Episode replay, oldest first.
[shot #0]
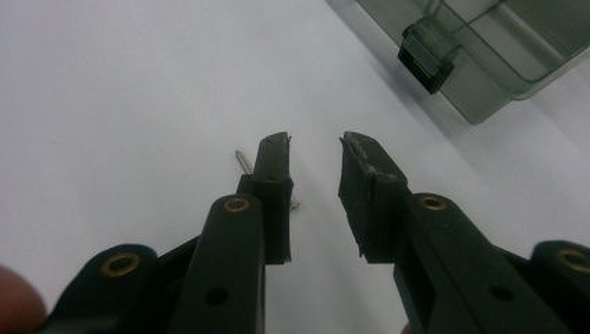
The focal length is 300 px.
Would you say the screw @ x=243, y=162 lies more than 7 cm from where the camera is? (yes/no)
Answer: yes
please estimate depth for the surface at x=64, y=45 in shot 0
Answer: 17.4 cm.
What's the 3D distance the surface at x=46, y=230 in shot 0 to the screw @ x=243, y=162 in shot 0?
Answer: I'd say 10.2 cm.
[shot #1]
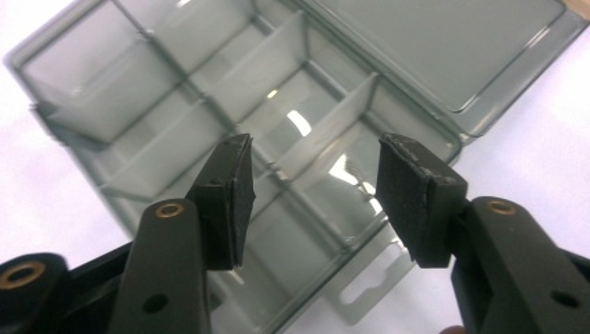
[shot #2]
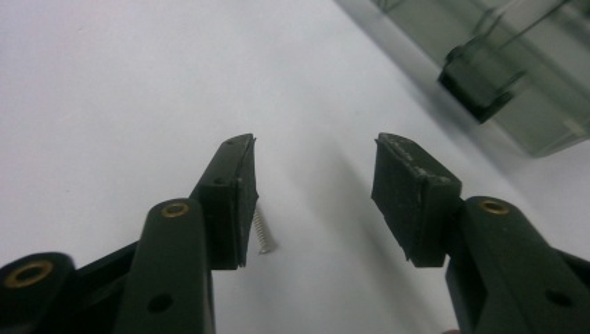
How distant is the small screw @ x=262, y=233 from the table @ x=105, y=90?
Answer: Around 11.8 cm, point to point.
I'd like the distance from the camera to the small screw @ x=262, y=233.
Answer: It's about 13.2 cm away.
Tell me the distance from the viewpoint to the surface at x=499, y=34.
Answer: The depth is 9.7 cm.
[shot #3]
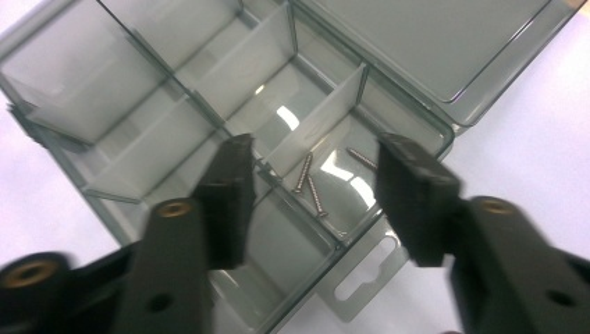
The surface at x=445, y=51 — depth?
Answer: Depth: 17.0 cm.
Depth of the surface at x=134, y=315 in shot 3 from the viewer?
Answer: 4.8 cm or so.
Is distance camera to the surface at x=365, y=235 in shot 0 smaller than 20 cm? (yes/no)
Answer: yes
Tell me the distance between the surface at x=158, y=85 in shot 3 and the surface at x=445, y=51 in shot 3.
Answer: approx 17.0 cm
